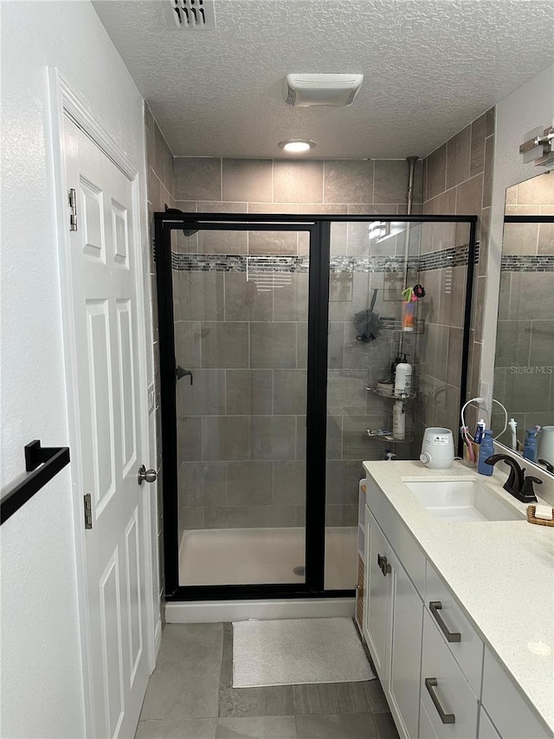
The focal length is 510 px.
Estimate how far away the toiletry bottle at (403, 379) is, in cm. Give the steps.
Edges: (404, 356), (402, 397)
True span ≈ 20.8 cm
Apparent span = √((404 − 402)² + (397 − 356)²) = 41 px
Depth = focal length × true span / apparent span = 510 × 20.8 / 41 = 258.7 cm
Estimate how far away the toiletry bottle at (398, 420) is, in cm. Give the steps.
Edges: (399, 400), (399, 440)
True span ≈ 20.4 cm
Apparent span = 440 − 400 = 40 px
Depth = focal length × true span / apparent span = 510 × 20.4 / 40 = 260.1 cm
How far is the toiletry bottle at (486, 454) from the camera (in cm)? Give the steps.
Edges: (487, 429), (484, 475)
True span ≈ 18.9 cm
Apparent span = √((487 − 484)² + (475 − 429)²) = 46 px
Depth = focal length × true span / apparent span = 510 × 18.9 / 46 = 209.5 cm
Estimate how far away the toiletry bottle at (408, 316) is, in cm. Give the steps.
Edges: (410, 301), (407, 331)
True span ≈ 15.2 cm
Apparent span = √((410 − 407)² + (331 − 301)²) = 30 px
Depth = focal length × true span / apparent span = 510 × 15.2 / 30 = 258.4 cm
